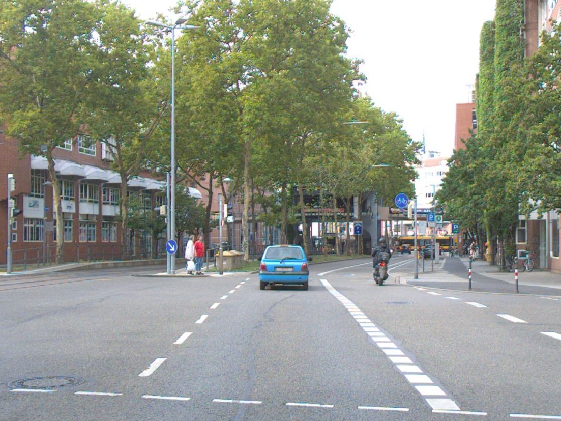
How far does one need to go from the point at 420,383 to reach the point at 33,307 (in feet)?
37.7

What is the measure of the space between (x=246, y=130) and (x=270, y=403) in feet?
118

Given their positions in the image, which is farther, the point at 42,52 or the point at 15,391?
the point at 42,52

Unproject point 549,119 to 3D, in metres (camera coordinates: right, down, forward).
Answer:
(11.08, -3.58, 33.69)

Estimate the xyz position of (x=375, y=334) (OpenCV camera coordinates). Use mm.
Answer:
(1494, 1865, 12847)

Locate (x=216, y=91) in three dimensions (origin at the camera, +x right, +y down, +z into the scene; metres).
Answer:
(-3.53, -6.25, 45.90)

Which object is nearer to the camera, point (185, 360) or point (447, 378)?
point (447, 378)

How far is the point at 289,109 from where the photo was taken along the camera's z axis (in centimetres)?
4516

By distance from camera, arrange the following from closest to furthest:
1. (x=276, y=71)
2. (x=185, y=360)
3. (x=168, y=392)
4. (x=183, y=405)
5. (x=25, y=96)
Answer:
(x=183, y=405) → (x=168, y=392) → (x=185, y=360) → (x=276, y=71) → (x=25, y=96)

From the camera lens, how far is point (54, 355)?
10.7 m

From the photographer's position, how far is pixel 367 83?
5557 cm

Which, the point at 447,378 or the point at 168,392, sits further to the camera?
the point at 447,378

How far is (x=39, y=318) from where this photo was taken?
1546cm

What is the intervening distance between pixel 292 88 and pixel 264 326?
98.5 feet

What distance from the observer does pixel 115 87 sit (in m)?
49.3

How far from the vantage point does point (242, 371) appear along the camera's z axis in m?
9.41

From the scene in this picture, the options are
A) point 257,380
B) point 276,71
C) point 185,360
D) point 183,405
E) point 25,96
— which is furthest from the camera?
point 25,96

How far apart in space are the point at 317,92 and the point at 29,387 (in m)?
42.9

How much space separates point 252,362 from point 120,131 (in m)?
48.1

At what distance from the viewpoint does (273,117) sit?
42.5 meters

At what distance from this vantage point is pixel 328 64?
45857 millimetres

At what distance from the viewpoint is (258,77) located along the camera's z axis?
1807 inches

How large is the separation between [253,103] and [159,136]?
25.5 metres
